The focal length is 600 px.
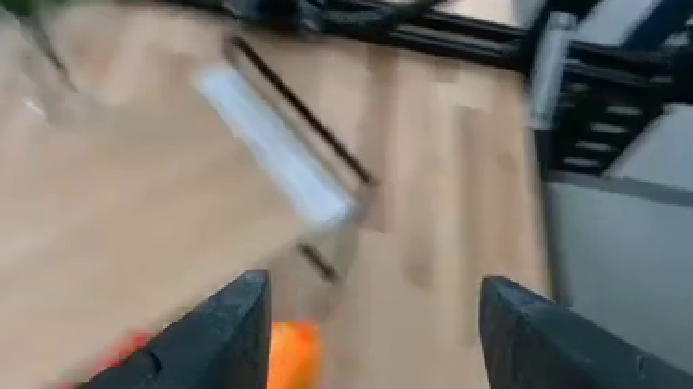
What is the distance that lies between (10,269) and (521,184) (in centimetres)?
57.5

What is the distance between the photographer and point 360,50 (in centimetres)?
83.8

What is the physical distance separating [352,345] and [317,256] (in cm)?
10.3

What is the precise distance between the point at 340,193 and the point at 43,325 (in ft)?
0.82

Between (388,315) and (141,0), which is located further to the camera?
(141,0)

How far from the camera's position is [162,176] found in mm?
491

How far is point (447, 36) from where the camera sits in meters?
0.87

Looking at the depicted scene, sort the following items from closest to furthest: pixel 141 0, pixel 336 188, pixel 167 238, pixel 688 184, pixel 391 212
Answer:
pixel 167 238 → pixel 336 188 → pixel 391 212 → pixel 141 0 → pixel 688 184

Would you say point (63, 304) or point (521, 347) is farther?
point (63, 304)

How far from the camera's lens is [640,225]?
191.1 cm

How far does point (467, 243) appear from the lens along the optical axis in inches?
27.31

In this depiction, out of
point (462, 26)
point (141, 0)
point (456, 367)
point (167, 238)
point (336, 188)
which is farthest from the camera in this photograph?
point (462, 26)

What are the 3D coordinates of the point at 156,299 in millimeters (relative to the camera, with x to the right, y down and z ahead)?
(-139, 76, 432)

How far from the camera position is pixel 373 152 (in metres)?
0.74

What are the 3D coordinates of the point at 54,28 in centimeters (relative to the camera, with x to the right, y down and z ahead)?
(-37.3, -21.2, 75.4)

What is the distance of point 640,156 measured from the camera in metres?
2.09

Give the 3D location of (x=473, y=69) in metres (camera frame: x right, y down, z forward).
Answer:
(0.180, -0.178, 0.862)

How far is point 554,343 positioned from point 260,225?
1.365 ft

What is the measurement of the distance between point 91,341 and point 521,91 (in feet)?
2.18

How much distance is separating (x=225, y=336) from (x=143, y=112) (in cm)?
48.5

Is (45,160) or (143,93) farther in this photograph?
(143,93)

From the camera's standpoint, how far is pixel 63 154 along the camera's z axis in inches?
19.04

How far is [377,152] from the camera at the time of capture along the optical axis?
74.2cm
